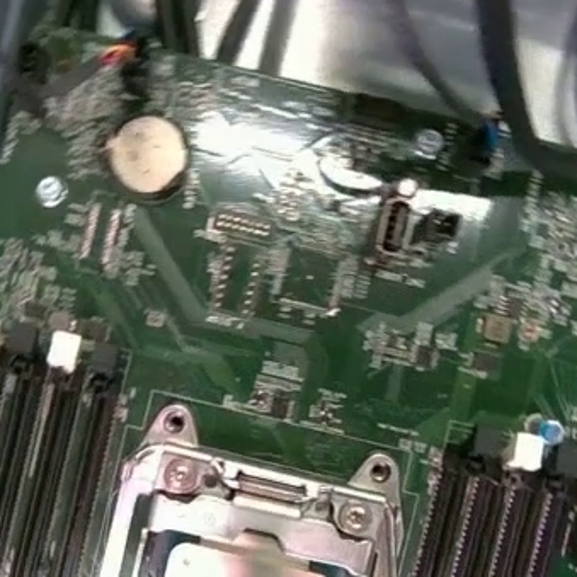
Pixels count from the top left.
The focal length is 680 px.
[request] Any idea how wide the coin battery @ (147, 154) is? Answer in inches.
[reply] That'd be about 0.8 in.
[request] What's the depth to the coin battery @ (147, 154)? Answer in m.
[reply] I'd estimate 0.173 m.
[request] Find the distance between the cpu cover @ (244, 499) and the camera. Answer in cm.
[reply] 17.4 cm, roughly.
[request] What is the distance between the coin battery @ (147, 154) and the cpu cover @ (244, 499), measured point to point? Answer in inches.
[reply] Just about 3.6 in.
